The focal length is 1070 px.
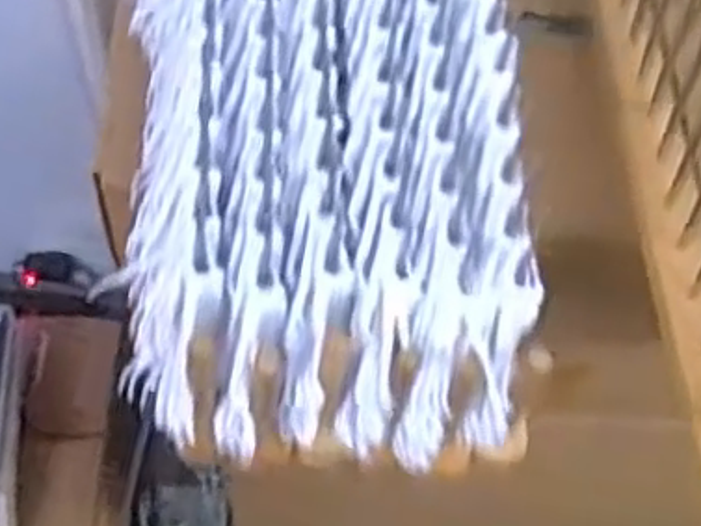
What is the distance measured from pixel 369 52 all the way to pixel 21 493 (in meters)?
0.830

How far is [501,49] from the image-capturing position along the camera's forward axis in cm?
54.1

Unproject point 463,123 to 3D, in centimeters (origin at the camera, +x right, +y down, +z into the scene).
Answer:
(5.6, -6.9, 52.6)

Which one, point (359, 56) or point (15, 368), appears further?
point (15, 368)

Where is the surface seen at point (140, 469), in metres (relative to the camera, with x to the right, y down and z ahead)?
(-0.252, 0.246, 1.300)

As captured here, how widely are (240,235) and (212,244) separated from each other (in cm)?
1.4

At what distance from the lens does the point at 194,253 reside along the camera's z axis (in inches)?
19.19

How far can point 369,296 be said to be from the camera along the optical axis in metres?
0.487

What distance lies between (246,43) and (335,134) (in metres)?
0.068

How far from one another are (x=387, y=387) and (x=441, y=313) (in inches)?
1.63

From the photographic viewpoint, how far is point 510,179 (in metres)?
0.516

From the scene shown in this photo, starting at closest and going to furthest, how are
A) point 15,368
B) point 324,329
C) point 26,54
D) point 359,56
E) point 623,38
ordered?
point 324,329, point 359,56, point 623,38, point 15,368, point 26,54

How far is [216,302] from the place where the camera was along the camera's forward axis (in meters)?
0.491

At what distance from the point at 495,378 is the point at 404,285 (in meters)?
0.059

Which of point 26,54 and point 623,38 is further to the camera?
point 26,54

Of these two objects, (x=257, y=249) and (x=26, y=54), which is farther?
(x=26, y=54)

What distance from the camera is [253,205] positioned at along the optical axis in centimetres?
49.7

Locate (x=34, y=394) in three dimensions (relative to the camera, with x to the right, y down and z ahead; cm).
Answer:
(-34.8, 14.4, 118.3)

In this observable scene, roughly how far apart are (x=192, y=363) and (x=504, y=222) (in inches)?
6.28

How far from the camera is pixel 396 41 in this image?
54.4 centimetres

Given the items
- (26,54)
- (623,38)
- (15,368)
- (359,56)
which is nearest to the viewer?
(359,56)

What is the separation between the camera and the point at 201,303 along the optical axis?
1.612 feet

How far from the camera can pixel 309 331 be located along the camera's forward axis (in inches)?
19.39
